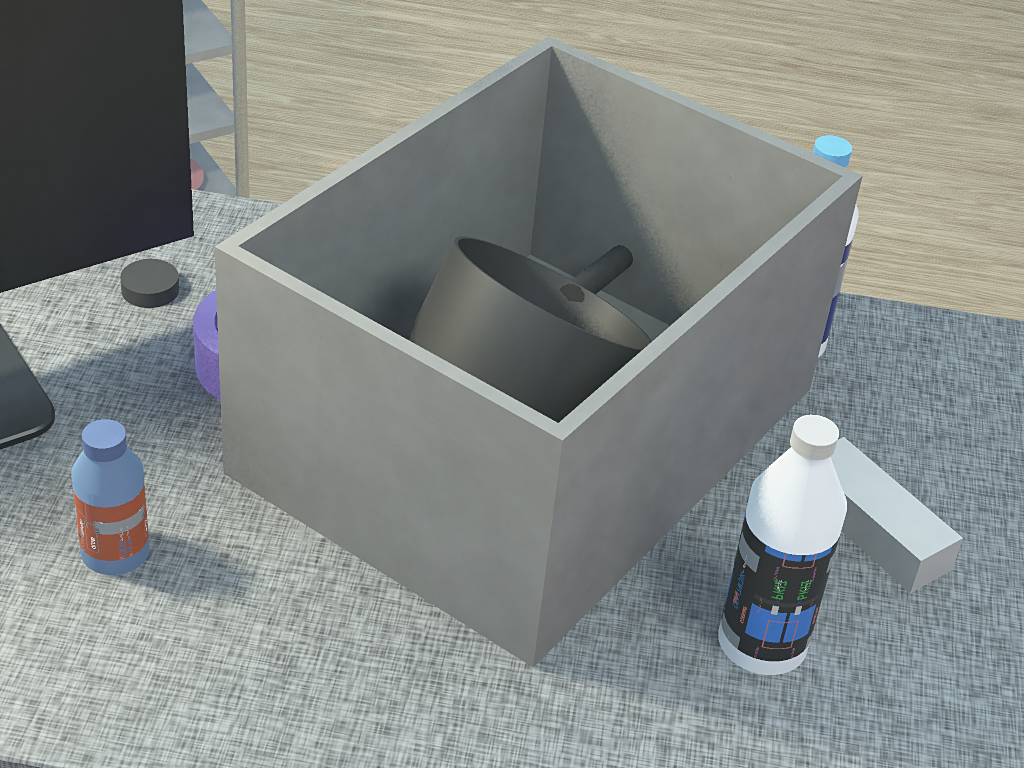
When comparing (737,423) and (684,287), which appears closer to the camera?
(737,423)

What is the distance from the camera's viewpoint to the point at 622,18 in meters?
3.75

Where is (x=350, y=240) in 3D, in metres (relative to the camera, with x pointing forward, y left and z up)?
(1.376, 0.124, 0.110)

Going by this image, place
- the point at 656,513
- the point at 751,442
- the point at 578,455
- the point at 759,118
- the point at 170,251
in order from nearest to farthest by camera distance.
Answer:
the point at 578,455 → the point at 656,513 → the point at 751,442 → the point at 170,251 → the point at 759,118

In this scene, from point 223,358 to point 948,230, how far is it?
2202 millimetres

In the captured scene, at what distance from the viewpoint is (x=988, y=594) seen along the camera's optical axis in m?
1.36

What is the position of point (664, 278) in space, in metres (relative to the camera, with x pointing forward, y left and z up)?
(1.552, -0.132, 0.091)

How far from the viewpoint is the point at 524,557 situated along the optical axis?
121.7 cm

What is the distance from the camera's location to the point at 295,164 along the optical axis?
3.26 meters

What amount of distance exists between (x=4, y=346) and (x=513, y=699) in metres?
0.54

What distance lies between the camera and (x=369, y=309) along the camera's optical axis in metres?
1.45

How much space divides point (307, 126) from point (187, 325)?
6.165 feet

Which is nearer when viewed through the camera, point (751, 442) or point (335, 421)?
point (335, 421)

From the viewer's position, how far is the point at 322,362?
4.089 ft

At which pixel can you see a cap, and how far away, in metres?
(149, 283), 1.544 metres

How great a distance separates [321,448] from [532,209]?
396mm

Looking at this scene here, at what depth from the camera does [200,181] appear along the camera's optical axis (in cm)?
269.2

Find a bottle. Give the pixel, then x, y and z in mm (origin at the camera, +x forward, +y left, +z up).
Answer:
(110, 501), at (1262, 282, -83)

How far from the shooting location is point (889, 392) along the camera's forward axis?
1.53 metres
